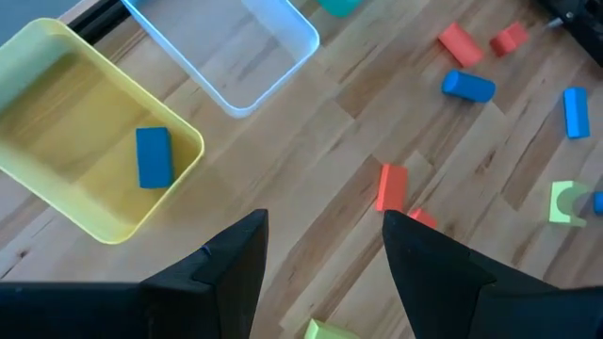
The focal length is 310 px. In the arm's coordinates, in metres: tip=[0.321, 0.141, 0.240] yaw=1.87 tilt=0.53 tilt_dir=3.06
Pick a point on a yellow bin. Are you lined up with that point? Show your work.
Yellow bin: pixel (57, 112)
Going straight down, the gripper lands at: (267, 219)
Error right in the picture: about -0.222 m
Error up in the picture: about 0.112 m
Picture right, in the arm's axes = (cos(yaw), sin(yaw)) = (cos(1.87), sin(1.87)) = (-0.295, 0.956)
Picture up, in the arm's axes = (-sin(yaw), cos(yaw)) = (-0.956, -0.295)
Move = error right * picture right + error up * picture up = -0.222 * (-0.295, 0.956) + 0.112 * (-0.956, -0.295) = (-0.042, -0.245) m
Target = tip + move = (0.321, 0.141) + (-0.042, -0.245) = (0.279, -0.104) m
Length of the move = sqrt((-0.042)^2 + (-0.245)^2) = 0.249 m
Lined up (within 0.02 m)? 0.249 >= 0.02, so no
